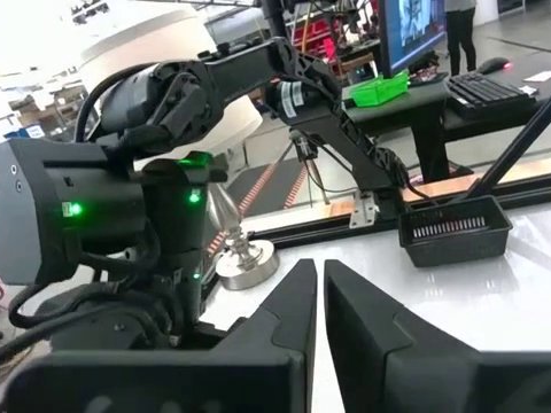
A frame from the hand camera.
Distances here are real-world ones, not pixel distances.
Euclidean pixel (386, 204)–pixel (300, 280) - 670 mm.
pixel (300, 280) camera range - 88 mm.
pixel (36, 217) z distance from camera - 184 mm.
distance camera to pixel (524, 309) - 445 mm.
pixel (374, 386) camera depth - 62 mm.
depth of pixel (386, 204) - 724 mm.
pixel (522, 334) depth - 415 mm.
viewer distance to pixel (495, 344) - 417 mm.
